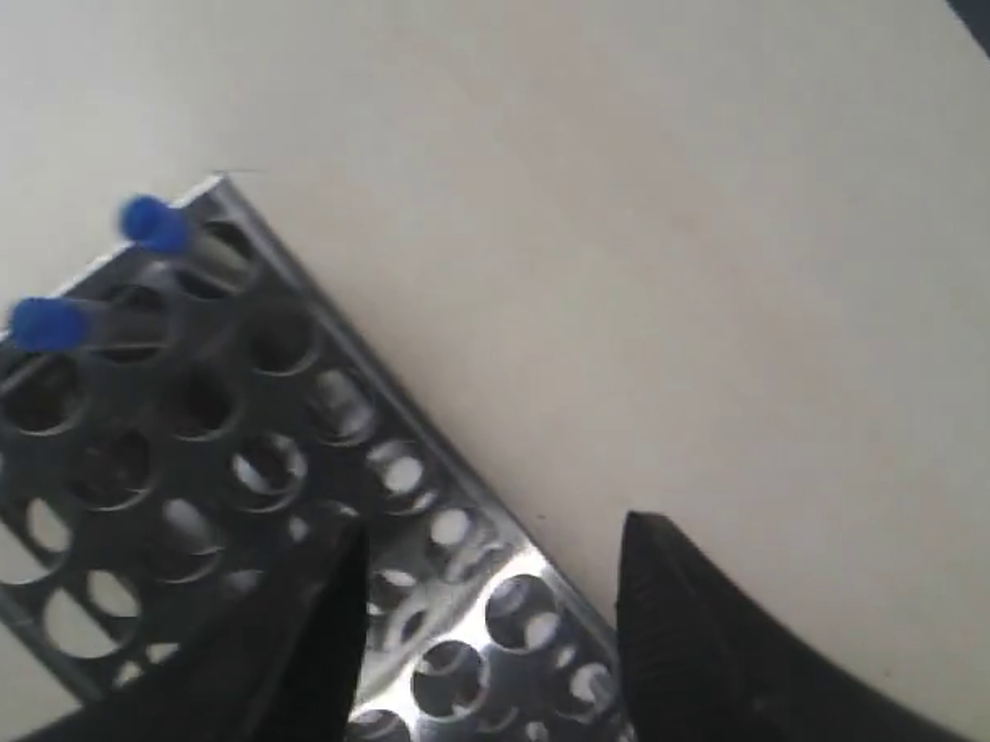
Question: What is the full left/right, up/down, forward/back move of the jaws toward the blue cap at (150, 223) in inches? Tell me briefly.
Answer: 3.0 in to the left, 1.5 in up and 3.0 in forward to get there.

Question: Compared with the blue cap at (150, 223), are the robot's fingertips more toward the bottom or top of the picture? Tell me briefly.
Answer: The robot's fingertips are nearer the bottom of the picture than the blue cap at (150, 223).

